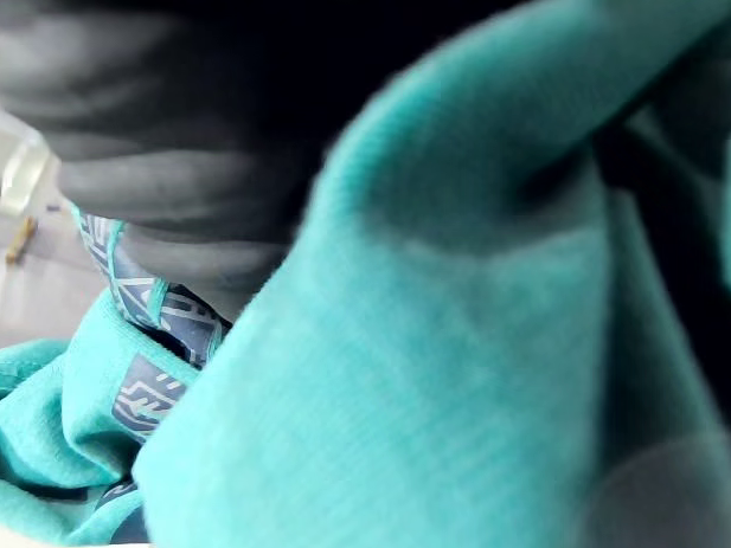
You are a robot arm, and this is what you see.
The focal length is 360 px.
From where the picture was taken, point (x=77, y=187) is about 67 millimetres away.
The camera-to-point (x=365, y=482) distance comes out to 41 millimetres.
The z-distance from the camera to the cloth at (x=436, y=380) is 45 millimetres.
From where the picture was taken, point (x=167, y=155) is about 62 millimetres away.
